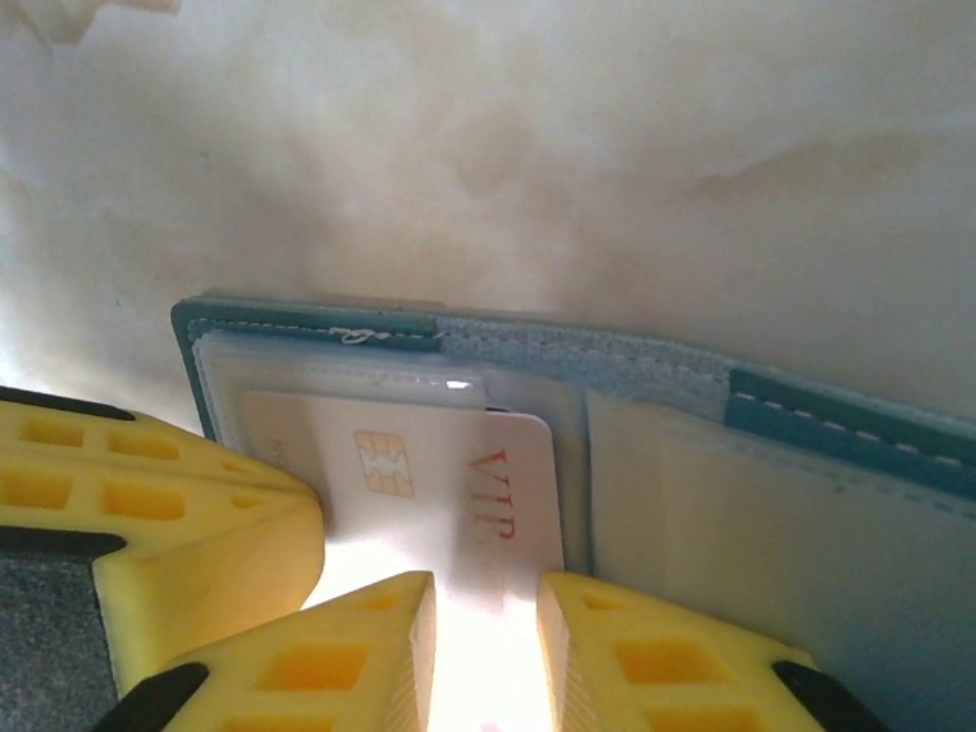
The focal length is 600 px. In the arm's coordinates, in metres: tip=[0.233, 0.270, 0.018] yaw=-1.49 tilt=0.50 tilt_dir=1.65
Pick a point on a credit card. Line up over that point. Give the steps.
Credit card: pixel (444, 475)
Going straight down, the gripper lands at: (498, 590)
Offset right in the image ≈ -0.010 m
Offset up in the image ≈ 0.019 m
Image right, in the arm's axes = (cos(yaw), sin(yaw)) = (cos(-1.49), sin(-1.49)) = (0.081, -0.997)
Image up, in the arm's axes = (-sin(yaw), cos(yaw)) = (0.997, 0.081)
Move = offset right × image right + offset up × image up = -0.010 × (0.081, -0.997) + 0.019 × (0.997, 0.081) = (0.018, 0.012) m
Target = tip + move = (0.233, 0.270) + (0.018, 0.012) = (0.251, 0.282) m
Distance to move = √(0.018² + 0.012²) = 0.022 m
Lined up already (within 0.02 m)? 0.022 ≥ 0.02, so no
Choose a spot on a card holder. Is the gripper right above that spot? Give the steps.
Card holder: pixel (824, 417)
Going straight down, the gripper lands at: (498, 590)
Offset right in the image ≈ 0.038 m
Offset up in the image ≈ 0.038 m
Image right, in the arm's axes = (cos(yaw), sin(yaw)) = (cos(-1.49), sin(-1.49)) = (0.081, -0.997)
Image up, in the arm's axes = (-sin(yaw), cos(yaw)) = (0.997, 0.081)
Move = offset right × image right + offset up × image up = 0.038 × (0.081, -0.997) + 0.038 × (0.997, 0.081) = (0.041, -0.035) m
Target = tip + move = (0.233, 0.270) + (0.041, -0.035) = (0.274, 0.235) m
Distance to move = √(0.041² + (-0.035)²) = 0.054 m
Lined up (within 0.02 m)? 0.054 ≥ 0.02, so no
